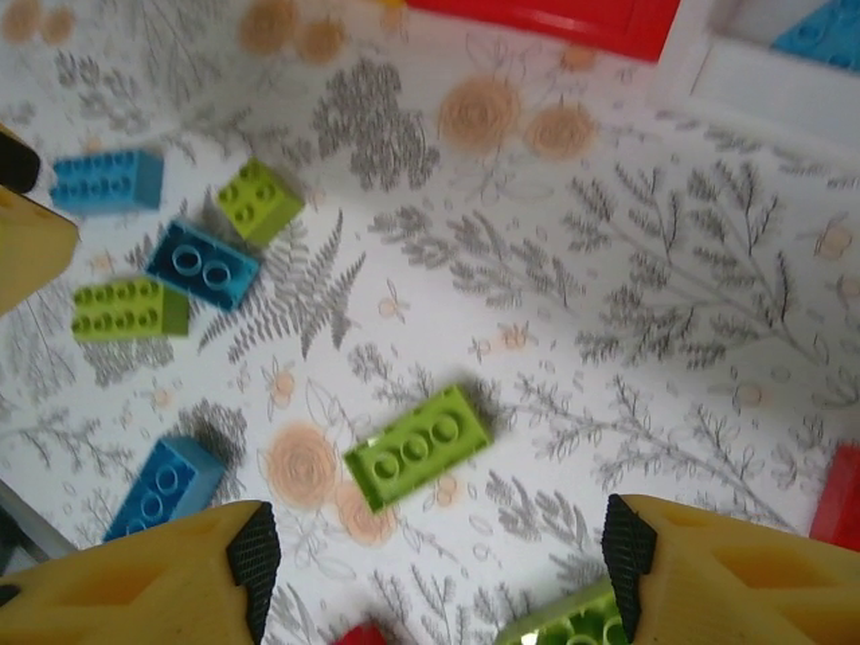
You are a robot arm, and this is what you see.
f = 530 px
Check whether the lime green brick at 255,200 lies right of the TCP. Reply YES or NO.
NO.

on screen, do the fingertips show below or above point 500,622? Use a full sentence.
The fingertips appear above point 500,622 in the picture.

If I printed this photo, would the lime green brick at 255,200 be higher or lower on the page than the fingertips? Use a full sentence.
The lime green brick at 255,200 is higher in the photo.

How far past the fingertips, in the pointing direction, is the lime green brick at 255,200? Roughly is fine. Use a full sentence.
Depth-wise, along the approach, the lime green brick at 255,200 lies in front of the fingers by 8 in.

